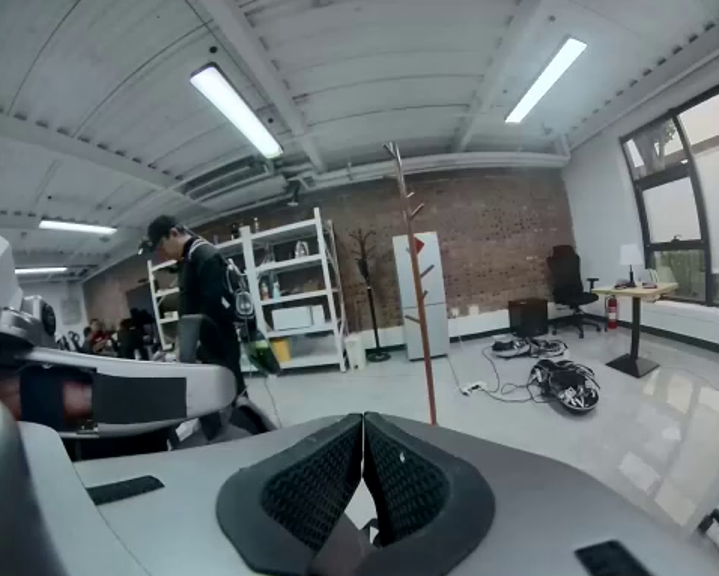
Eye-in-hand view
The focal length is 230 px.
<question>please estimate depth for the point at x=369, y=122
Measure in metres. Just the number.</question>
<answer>2.275</answer>
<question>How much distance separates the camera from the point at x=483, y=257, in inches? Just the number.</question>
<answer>115.0</answer>
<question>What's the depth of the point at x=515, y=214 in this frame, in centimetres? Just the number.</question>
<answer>284.7</answer>
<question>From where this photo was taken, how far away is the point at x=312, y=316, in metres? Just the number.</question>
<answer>2.715</answer>
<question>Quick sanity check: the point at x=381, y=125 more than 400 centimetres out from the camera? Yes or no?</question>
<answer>No</answer>
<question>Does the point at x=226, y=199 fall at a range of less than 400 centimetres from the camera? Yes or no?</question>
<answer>Yes</answer>
